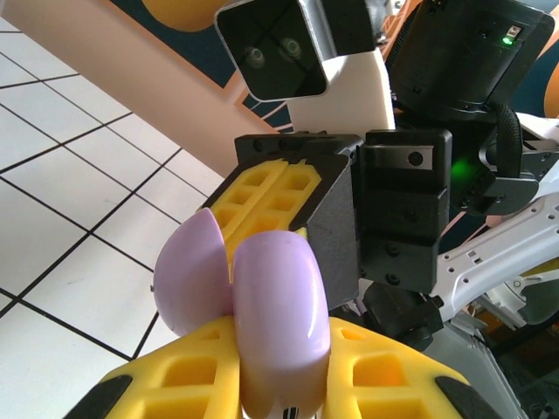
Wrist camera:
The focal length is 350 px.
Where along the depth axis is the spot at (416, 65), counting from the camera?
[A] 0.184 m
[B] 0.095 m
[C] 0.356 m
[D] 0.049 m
[A]

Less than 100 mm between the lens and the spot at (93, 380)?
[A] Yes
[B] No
[B]

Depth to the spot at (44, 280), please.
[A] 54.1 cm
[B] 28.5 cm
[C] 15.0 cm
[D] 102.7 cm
[B]

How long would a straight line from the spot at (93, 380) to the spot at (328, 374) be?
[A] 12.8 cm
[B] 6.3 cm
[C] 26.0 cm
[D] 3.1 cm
[C]

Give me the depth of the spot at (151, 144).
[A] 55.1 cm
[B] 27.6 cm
[A]

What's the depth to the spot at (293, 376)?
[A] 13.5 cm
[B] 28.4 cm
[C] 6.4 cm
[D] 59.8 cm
[C]

